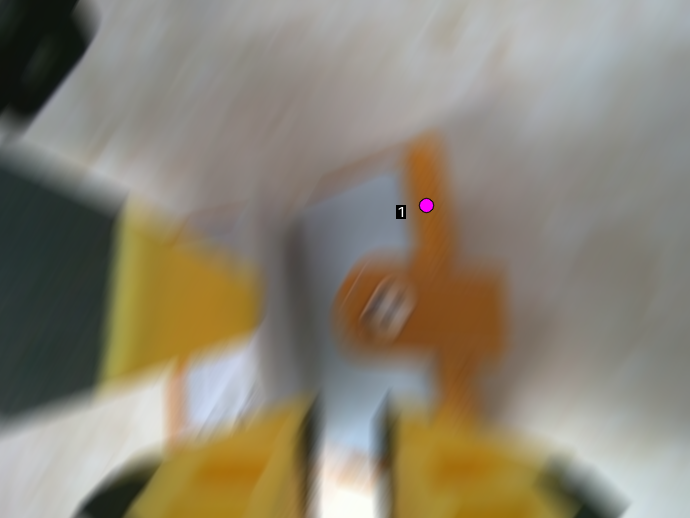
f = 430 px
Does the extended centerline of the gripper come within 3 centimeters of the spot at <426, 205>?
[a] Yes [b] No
b
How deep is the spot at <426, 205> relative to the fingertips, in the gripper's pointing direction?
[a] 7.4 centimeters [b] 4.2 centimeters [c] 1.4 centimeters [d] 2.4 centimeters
b
